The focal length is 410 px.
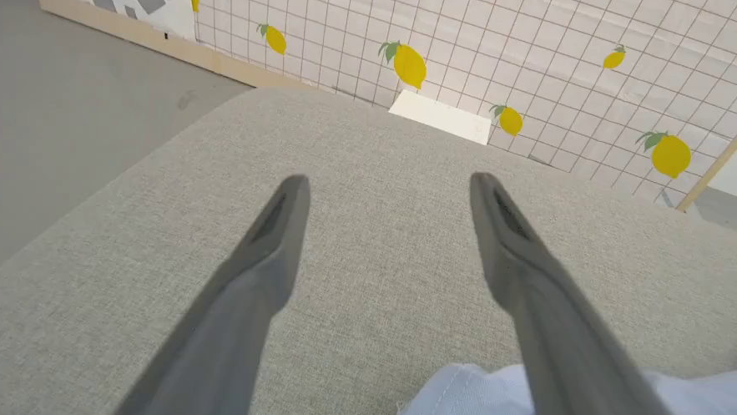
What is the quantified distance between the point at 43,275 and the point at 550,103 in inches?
33.99

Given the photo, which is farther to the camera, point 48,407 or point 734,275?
point 734,275

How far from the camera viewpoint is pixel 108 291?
9.56 inches

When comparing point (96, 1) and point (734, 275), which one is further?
point (96, 1)

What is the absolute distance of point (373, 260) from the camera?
28.0 centimetres

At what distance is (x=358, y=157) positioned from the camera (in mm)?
361

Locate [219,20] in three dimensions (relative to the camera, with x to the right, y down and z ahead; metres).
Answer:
(-0.368, -0.463, 0.959)

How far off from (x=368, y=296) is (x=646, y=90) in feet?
2.586

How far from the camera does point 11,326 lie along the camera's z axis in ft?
0.734

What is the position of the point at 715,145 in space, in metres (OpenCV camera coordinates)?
(0.698, -0.121, 0.775)

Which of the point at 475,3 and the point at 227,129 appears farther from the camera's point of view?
the point at 475,3

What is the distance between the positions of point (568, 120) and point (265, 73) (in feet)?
2.404

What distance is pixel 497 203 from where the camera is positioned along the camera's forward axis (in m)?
0.093

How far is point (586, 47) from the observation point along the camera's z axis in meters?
0.740

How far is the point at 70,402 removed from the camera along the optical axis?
201mm

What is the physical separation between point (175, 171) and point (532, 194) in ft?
1.003

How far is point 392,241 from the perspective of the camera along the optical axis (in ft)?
0.962
